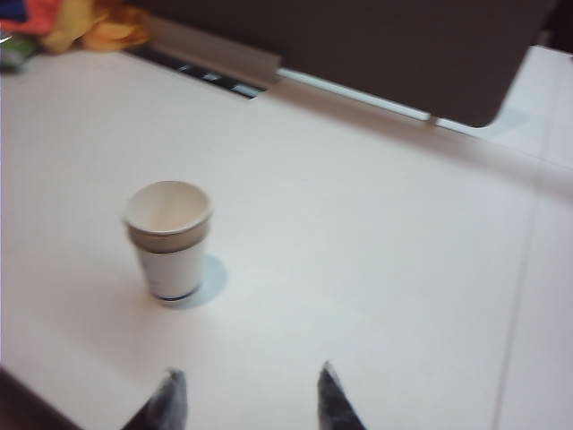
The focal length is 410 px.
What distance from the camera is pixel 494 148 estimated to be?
70.8 cm

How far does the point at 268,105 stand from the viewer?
753 millimetres

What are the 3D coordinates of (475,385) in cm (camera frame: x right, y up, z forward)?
(16.7, -15.6, 37.2)

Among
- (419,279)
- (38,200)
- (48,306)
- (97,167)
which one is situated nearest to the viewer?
(48,306)

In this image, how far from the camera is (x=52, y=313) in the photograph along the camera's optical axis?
0.386 metres

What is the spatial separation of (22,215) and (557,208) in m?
0.711

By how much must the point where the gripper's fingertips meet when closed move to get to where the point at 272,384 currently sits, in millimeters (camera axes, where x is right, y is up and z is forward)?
(-8, -111, 258)

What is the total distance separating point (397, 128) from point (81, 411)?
2.044 feet

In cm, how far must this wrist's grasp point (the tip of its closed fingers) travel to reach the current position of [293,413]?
27.3

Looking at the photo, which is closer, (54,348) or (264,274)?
(54,348)

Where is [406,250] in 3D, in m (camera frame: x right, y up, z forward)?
(0.139, -0.045, 0.497)

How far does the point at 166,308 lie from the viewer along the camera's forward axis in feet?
1.320

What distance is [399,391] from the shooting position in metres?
0.360

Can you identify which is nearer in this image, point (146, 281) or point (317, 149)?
point (146, 281)

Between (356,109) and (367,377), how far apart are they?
536 mm

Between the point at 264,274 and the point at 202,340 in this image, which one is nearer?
the point at 202,340

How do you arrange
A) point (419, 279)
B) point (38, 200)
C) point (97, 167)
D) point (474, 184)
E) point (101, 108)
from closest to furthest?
point (419, 279), point (38, 200), point (97, 167), point (474, 184), point (101, 108)

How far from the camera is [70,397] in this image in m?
0.330

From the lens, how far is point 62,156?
576 mm

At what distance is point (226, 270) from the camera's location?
44.6cm

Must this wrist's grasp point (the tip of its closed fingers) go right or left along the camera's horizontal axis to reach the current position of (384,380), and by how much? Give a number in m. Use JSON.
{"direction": "right", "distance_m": 0.092}

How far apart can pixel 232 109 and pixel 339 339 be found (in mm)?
478

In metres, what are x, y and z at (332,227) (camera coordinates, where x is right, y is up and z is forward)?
(0.052, -0.018, 0.516)

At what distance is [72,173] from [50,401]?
31.9 cm

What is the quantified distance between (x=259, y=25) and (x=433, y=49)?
1.129 feet

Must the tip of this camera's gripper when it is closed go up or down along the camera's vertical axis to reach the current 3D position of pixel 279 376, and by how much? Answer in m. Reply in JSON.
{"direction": "down", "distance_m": 0.106}

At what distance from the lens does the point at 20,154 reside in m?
0.569
